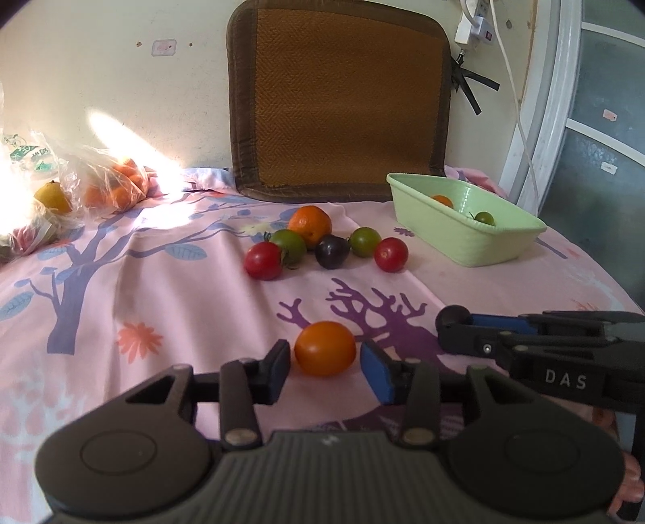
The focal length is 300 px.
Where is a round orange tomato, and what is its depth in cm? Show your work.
Location: (325, 346)
Opposite edges: (295, 356), (354, 341)
Size in the image = sqrt((354 - 295)**2 + (356 - 341)**2) = 61 px
True size ~ 3.1 cm
Distance from the camera = focal length * true size / size in the image = 300 * 3.1 / 61 = 15.2 cm
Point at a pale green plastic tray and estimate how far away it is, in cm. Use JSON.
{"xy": [467, 241], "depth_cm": 26.9}
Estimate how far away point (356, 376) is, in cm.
16.3
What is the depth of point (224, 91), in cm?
35.2
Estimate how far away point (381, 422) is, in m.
0.14
